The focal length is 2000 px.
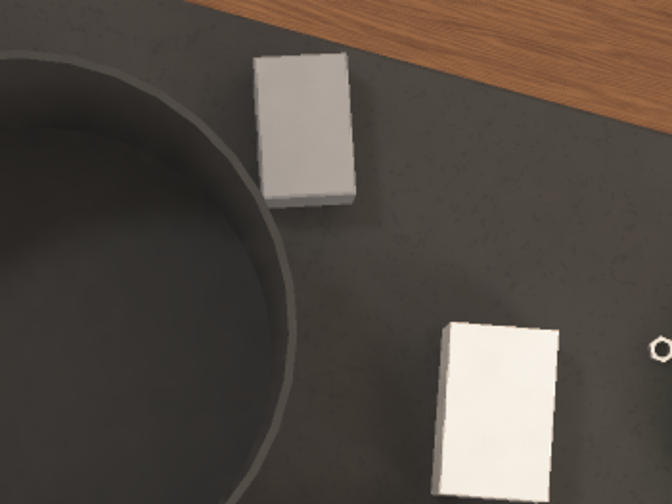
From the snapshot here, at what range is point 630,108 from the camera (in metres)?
1.477

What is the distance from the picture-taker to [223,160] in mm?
728

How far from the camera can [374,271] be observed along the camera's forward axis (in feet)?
2.727

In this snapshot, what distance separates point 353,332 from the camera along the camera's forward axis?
827 mm

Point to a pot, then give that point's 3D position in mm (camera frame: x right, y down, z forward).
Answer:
(10, 334), at (-133, 34, 815)

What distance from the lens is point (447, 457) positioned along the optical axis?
2.595 feet

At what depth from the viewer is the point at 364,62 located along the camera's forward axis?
33.19 inches

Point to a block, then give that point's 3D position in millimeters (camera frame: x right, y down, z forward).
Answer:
(303, 131), at (-13, -49, 811)

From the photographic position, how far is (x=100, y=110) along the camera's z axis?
78.0 centimetres
